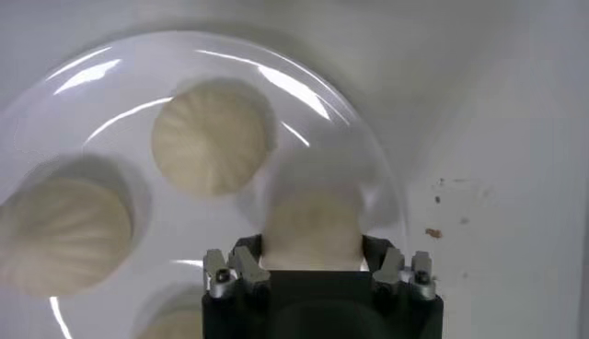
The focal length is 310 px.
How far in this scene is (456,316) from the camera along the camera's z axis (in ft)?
0.89

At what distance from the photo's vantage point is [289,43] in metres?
0.26

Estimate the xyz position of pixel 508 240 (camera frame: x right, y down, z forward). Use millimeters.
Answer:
(195, 63, 281)

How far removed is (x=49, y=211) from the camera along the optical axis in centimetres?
18.9

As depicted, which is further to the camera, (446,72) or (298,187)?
(446,72)

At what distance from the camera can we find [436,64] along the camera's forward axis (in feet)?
0.91

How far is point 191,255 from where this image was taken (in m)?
0.24

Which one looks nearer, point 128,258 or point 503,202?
point 128,258

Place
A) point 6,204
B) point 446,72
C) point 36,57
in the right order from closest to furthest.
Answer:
point 6,204 < point 36,57 < point 446,72

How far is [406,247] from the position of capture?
0.826 ft

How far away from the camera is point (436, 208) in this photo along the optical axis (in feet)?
0.88

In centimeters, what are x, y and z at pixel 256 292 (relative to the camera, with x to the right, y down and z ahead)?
(-2.0, 5.7, 14.5)

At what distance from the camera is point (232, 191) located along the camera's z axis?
0.23m

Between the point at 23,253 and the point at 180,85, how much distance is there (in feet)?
0.48

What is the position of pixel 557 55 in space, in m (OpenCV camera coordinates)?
(0.251, -0.113, 0.293)

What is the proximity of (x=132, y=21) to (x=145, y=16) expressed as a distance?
12 mm

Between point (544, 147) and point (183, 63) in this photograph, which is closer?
point (183, 63)

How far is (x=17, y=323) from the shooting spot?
219 mm

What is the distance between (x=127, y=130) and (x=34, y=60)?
0.295 feet

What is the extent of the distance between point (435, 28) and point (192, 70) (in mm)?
219

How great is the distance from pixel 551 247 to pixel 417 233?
0.14 metres

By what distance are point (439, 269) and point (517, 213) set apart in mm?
95

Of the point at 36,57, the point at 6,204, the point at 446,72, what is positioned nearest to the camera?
the point at 6,204
